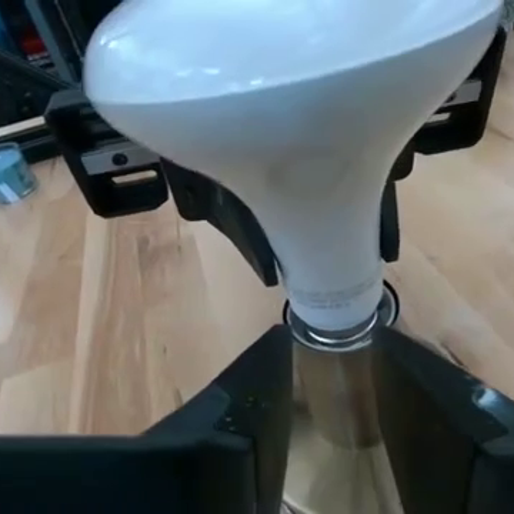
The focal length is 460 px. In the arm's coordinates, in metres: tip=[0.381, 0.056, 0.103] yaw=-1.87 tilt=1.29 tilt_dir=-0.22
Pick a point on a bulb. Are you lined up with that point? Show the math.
Bulb: pixel (279, 92)
Spot straight below the gripper: (334, 337)
Offset right in the image: about 0.003 m
Offset up in the image: about -0.002 m
Image right, in the arm's axes = (cos(yaw), sin(yaw)) = (cos(-1.87), sin(-1.87)) = (-0.295, -0.956)
Image up, in the arm's axes = (-sin(yaw), cos(yaw)) = (0.956, -0.295)
Move = offset right * image right + offset up * image up = 0.003 * (-0.295, -0.956) + (-0.002) * (0.956, -0.295) = (-0.003, -0.002) m
Target = tip + move = (0.381, 0.056) + (-0.003, -0.002) = (0.378, 0.054) m
Length of the move = sqrt((-0.003)^2 + (-0.002)^2) = 0.004 m
Lined up (within 0.02 m)? 0.004 < 0.02, so yes
